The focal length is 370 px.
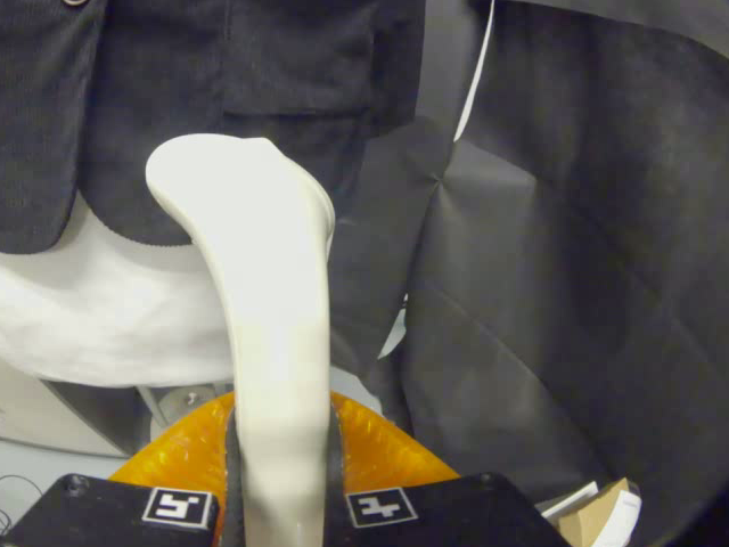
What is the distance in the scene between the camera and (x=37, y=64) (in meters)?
0.109

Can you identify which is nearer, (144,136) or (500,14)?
(144,136)

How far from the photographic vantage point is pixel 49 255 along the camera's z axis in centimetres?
19.0

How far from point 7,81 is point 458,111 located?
0.823 meters

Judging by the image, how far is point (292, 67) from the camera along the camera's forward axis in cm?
18.2

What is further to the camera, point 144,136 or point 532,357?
point 532,357

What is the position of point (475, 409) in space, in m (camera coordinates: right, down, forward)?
(0.321, 0.425, 0.913)

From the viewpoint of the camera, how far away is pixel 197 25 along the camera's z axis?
0.144 m

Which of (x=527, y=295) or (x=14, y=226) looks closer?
(x=14, y=226)

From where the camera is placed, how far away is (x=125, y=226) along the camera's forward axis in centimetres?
20.1

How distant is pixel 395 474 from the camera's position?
0.089m

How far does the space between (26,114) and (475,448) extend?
1174 millimetres

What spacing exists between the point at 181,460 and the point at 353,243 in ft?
2.734

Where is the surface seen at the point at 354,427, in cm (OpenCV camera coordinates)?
(-0.1, 6.0, 11.4)

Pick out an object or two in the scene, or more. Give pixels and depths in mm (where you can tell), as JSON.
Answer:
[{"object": "white dress form", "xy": [98, 301], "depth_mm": 226}, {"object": "small cardboard box", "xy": [604, 519]}, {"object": "jacket", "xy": [144, 27], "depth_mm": 132}, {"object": "steamer", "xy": [268, 288]}]

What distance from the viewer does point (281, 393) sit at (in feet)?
0.337

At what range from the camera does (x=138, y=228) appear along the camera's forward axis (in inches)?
8.10

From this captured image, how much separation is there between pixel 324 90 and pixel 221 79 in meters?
0.064
